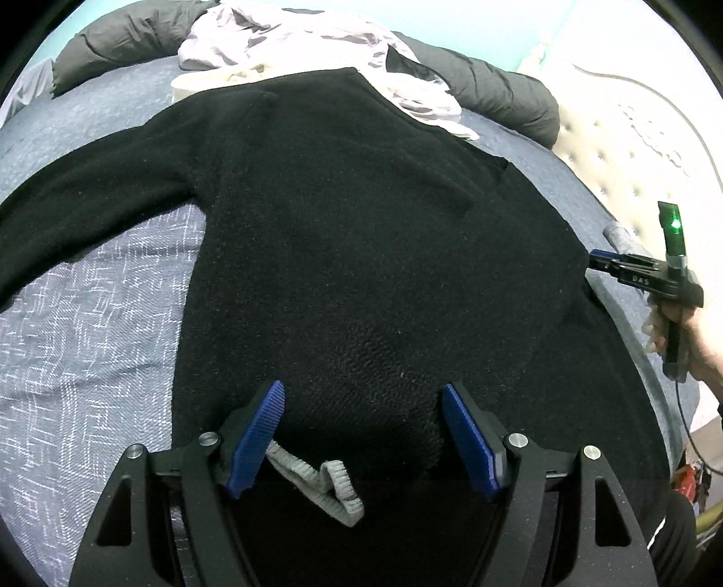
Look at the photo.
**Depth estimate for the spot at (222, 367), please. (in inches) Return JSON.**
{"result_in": 4.0}

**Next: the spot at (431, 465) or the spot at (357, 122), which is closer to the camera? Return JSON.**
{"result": "spot at (431, 465)"}

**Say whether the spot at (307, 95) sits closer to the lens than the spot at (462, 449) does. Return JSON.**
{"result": false}

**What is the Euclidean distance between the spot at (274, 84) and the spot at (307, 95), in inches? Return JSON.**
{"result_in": 1.6}

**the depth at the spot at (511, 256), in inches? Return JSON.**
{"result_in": 7.6}

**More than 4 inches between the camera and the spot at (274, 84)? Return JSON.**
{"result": true}

